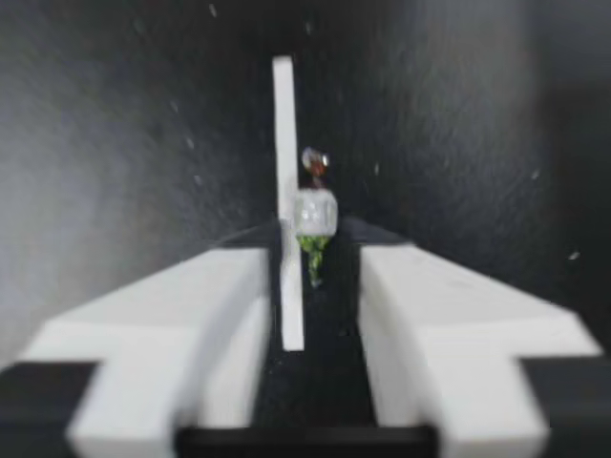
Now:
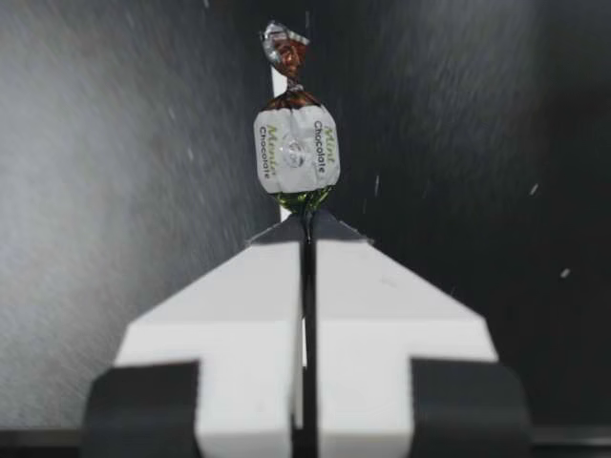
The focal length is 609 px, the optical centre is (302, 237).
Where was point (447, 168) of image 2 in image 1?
[447, 156]
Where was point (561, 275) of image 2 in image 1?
[570, 257]
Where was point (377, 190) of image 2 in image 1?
[377, 176]
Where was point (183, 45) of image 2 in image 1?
[189, 46]
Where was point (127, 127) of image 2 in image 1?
[129, 118]
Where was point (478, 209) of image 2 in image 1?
[481, 194]
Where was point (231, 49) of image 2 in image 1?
[234, 49]
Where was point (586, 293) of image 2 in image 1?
[600, 278]
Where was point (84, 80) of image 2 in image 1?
[91, 76]
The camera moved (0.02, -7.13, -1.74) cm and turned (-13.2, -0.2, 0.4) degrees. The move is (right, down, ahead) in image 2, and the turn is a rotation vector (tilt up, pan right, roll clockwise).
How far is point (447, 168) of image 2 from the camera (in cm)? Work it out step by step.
Match in image 1: (447, 156)
Lens distortion: small
Corrected for the turn = (447, 156) rotated by (13.2, 0.2, -0.4) degrees = (457, 5)
Parallax in y = 5 - 168 = -163 px
Pixels from centre = 5 - 237 = -232 px
Depth = (focal length * move down - pixels from centre * move ahead) / parallax = (609 * (-7.13) - (-232) * (-1.74)) / (-163) = (-4342.17 - 403.68) / (-163) = -4745.85 / (-163) = 29.1 cm
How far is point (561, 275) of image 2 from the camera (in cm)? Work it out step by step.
Match in image 1: (570, 257)
Lens distortion: small
Corrected for the turn = (570, 257) rotated by (13.2, 0.2, -0.4) degrees = (577, 113)
Parallax in y = 113 - 275 = -162 px
Pixels from centre = 113 - 237 = -124 px
Depth = (focal length * move down - pixels from centre * move ahead) / parallax = (609 * (-7.13) - (-124) * (-1.74)) / (-162) = (-4342.17 - 215.76) / (-162) = -4557.93 / (-162) = 28.1 cm
